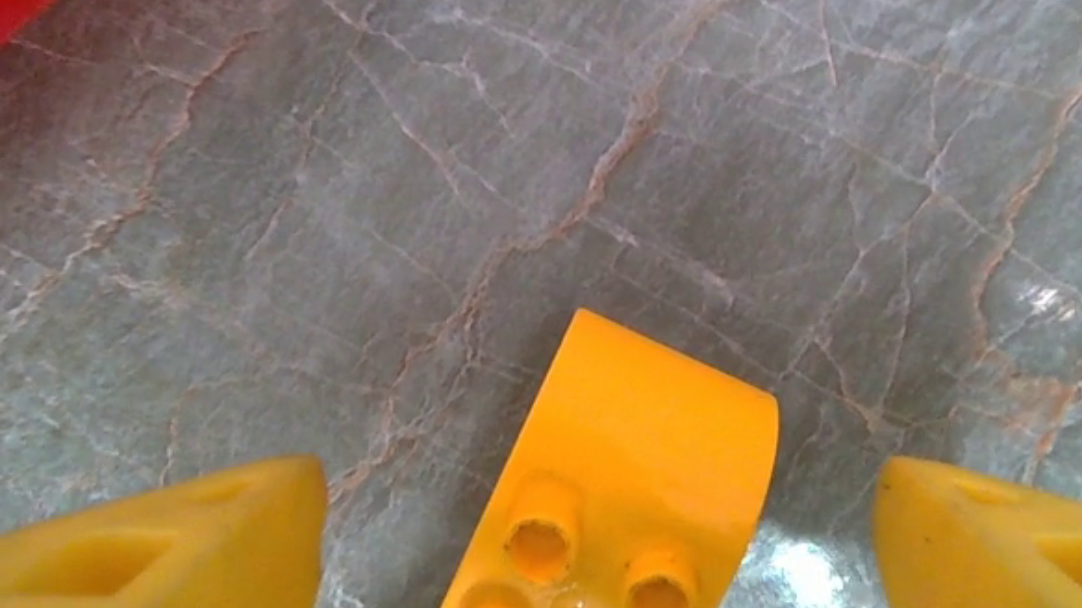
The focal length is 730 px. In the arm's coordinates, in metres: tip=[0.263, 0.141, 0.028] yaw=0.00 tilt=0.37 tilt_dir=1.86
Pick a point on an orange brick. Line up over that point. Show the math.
Orange brick: pixel (621, 523)
Going straight down, the gripper lands at: (603, 492)
Gap right in the picture ≈ 0.003 m
Gap up in the picture ≈ -0.001 m
Picture right, in the arm's axes = (cos(yaw), sin(yaw)) = (cos(0.00), sin(0.00)) = (1.000, 0.000)
Picture up, in the arm's axes = (-sin(yaw), cos(yaw)) = (0.000, 1.000)
Move = gap right × picture right + gap up × picture up = 0.003 × (1.000, 0.000) + (-0.001) × (0.000, 1.000) = (0.003, -0.001) m
Goal = tip + move = (0.263, 0.141) + (0.003, -0.001) = (0.266, 0.140) m
Distance to move = √(0.003² + (-0.001)²) = 0.003 m
Already lined up (within 0.02 m)? 0.003 < 0.02, so yes
